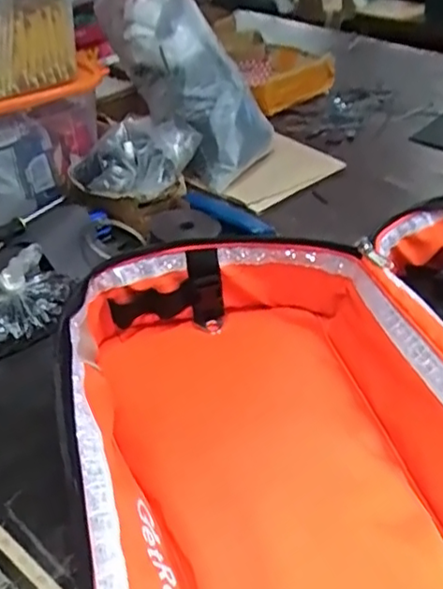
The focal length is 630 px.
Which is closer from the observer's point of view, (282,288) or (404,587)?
(404,587)

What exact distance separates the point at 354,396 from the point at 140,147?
474mm

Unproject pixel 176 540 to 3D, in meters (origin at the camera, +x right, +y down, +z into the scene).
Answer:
(-0.037, 0.202, 0.509)

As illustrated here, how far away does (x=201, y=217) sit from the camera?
2.930ft

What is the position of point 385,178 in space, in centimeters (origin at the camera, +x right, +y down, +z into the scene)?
(27.6, -19.7, 106.3)

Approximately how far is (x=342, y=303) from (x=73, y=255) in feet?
1.235

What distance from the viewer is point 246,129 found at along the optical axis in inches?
39.44

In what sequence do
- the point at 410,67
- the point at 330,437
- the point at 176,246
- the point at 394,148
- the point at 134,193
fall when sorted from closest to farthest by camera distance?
the point at 330,437, the point at 176,246, the point at 134,193, the point at 394,148, the point at 410,67

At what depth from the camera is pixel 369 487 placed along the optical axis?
53.1cm

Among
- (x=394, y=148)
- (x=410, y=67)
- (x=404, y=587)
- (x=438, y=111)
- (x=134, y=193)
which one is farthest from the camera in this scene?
(x=410, y=67)

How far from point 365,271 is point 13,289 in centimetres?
41.8

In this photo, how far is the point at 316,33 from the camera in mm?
1664

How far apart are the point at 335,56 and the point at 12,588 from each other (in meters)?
1.358

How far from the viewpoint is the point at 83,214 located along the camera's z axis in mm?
889

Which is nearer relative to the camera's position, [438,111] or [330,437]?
[330,437]

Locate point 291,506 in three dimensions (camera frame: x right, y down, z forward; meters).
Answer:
(0.059, 0.178, 0.522)

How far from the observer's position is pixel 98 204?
0.941 metres

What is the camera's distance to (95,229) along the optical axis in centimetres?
90.1

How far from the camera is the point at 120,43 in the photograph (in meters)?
1.009

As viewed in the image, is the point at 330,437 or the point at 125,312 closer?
the point at 330,437

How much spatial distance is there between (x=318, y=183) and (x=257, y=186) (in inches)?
3.97

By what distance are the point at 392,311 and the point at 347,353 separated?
8.9 cm

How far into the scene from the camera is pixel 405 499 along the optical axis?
20.75 inches
